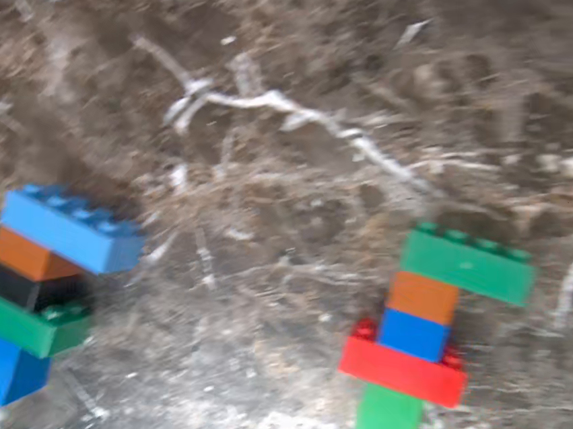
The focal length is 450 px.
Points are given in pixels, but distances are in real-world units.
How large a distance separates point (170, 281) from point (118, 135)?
0.283ft

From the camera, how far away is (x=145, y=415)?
0.968 feet

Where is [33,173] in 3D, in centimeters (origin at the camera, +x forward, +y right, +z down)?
(31.3, -15.2, -2.0)

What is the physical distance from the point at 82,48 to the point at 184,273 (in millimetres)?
136

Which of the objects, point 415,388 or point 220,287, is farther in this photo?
point 220,287

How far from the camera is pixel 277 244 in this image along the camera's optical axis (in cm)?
27.1

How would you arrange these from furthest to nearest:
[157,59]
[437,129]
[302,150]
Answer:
[157,59], [302,150], [437,129]

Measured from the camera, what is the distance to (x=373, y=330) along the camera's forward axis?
249 millimetres

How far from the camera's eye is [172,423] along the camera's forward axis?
29.0cm

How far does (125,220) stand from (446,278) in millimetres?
195

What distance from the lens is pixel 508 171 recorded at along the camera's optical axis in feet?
0.775

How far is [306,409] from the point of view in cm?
26.6

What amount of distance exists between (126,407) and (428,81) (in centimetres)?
26.3

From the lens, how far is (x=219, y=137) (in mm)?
281

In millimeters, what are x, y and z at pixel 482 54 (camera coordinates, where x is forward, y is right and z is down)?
(241, 106, -78)

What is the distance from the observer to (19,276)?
10.96 inches

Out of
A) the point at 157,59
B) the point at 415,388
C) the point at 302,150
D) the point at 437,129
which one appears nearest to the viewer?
the point at 415,388

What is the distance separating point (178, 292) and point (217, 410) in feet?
0.241

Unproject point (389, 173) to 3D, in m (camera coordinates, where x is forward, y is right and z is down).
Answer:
(0.254, 0.059, -0.020)

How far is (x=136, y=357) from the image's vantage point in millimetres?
296

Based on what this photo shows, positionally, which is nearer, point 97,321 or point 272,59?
point 272,59

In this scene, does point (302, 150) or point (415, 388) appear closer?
point (415, 388)
